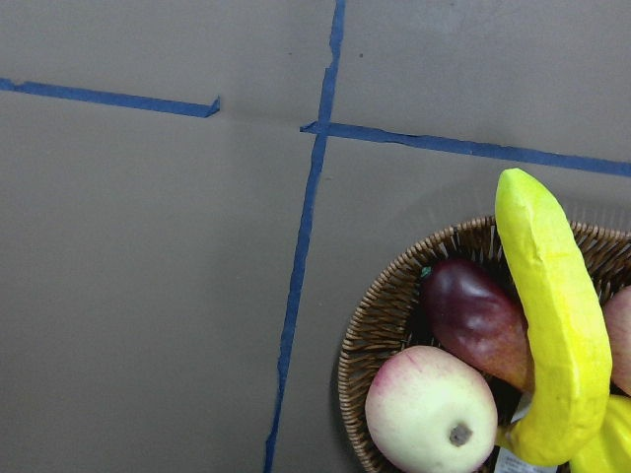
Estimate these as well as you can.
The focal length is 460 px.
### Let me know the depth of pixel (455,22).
33.5 centimetres

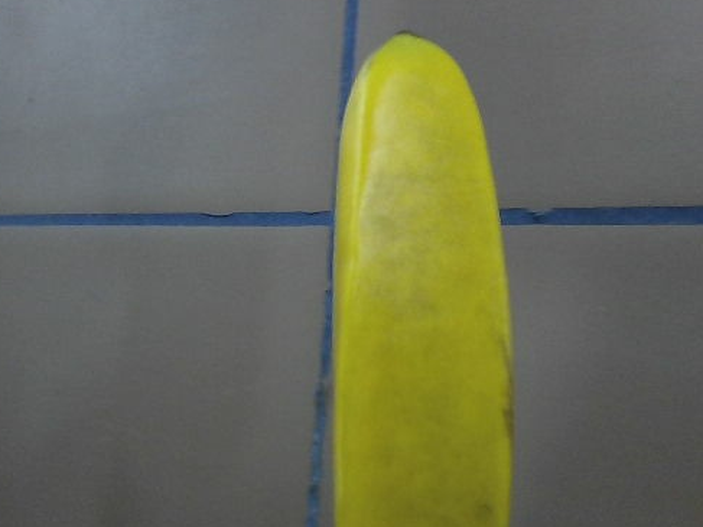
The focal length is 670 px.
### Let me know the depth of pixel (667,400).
34.4 centimetres

